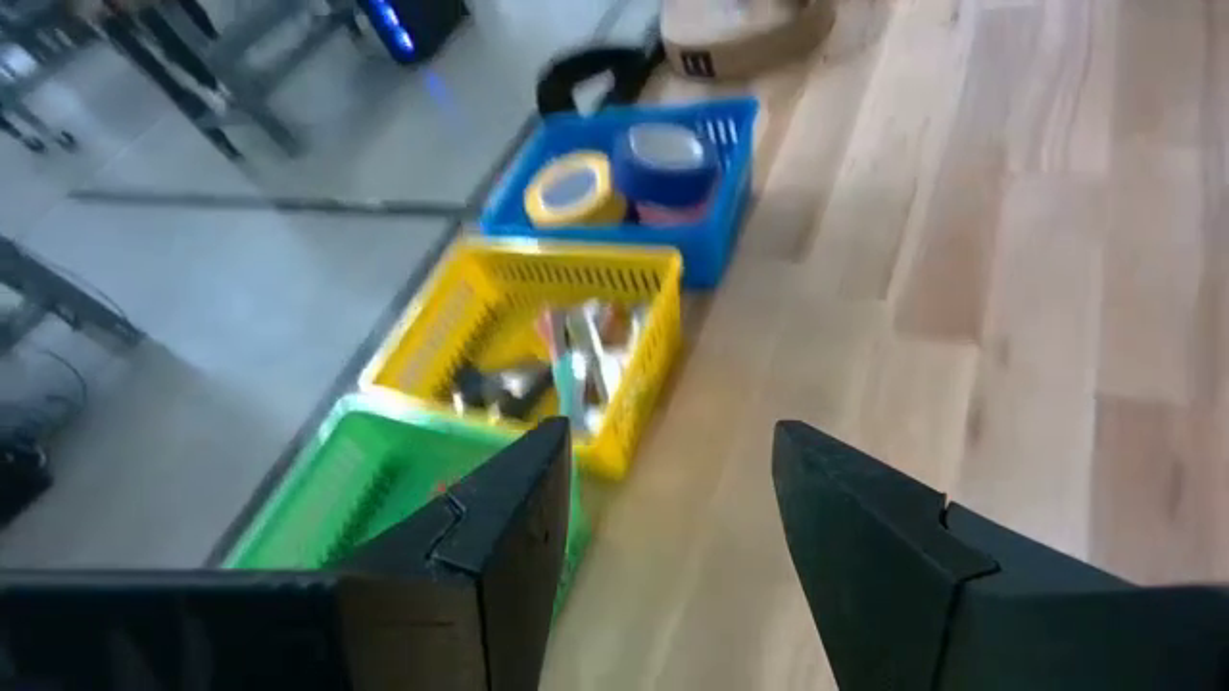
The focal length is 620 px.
Tell me how wide the blue tape roll seen at 663,160 is. No need to be exact.
Approximately 60 mm.
In this picture, how far from the camera is the blue tape roll seen at 663,160? No need to be exact.
350 mm.
